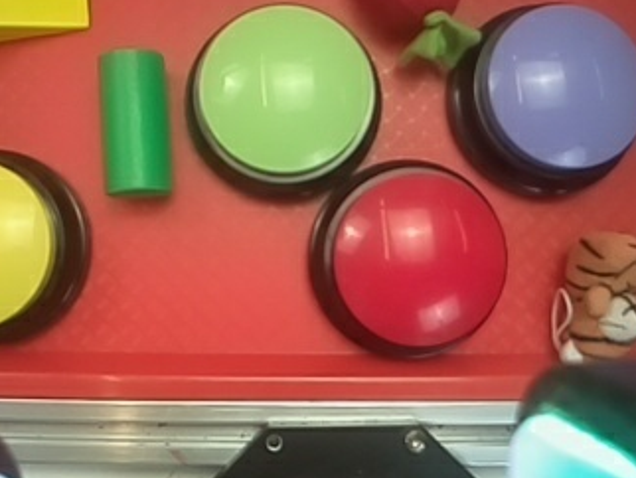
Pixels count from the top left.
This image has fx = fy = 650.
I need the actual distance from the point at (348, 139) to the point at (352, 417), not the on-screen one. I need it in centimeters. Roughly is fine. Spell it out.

Twelve centimetres.

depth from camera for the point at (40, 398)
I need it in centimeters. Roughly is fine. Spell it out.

Twenty-eight centimetres.

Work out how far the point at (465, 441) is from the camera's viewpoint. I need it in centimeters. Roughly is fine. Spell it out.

Thirty centimetres.

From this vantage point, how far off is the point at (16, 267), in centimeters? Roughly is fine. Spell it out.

Twenty-six centimetres.

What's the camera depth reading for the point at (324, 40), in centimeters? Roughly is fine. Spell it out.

Twenty-eight centimetres.

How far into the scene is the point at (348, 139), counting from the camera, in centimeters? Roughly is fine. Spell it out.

Twenty-eight centimetres.

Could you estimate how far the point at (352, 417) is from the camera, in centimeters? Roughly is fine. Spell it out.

Twenty-nine centimetres.

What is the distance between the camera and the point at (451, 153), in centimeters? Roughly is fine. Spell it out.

Thirty-one centimetres.

